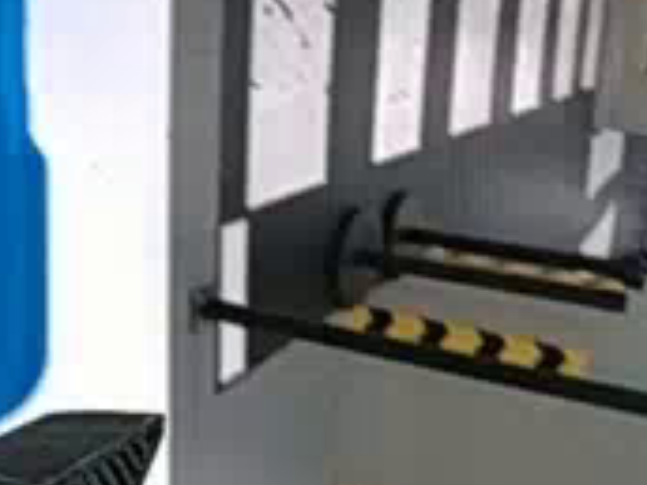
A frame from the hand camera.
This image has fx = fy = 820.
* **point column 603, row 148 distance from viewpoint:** 7.05 m
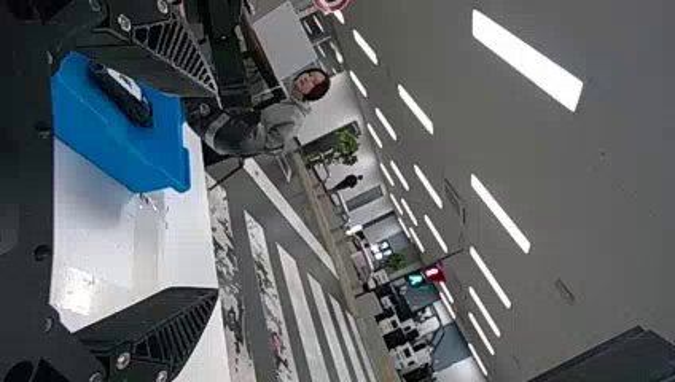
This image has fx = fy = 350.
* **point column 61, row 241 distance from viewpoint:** 0.37 m
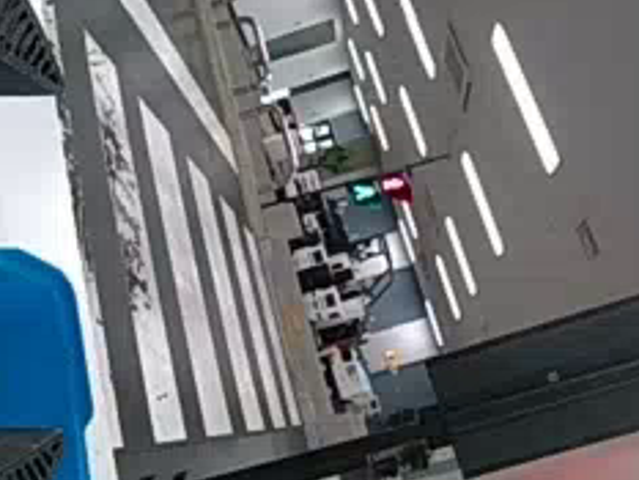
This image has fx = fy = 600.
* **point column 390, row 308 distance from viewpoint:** 9.97 m
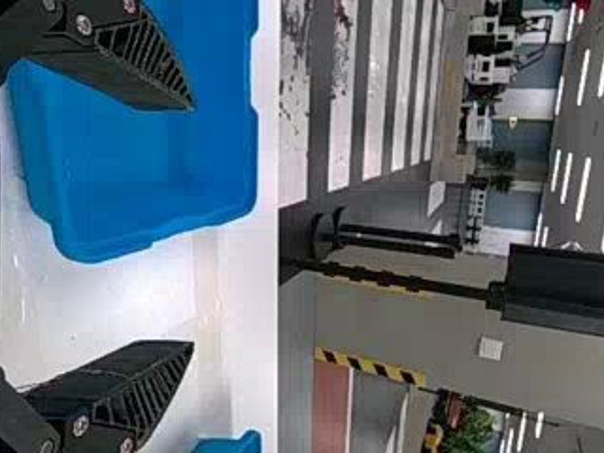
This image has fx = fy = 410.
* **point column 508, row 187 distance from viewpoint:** 10.60 m
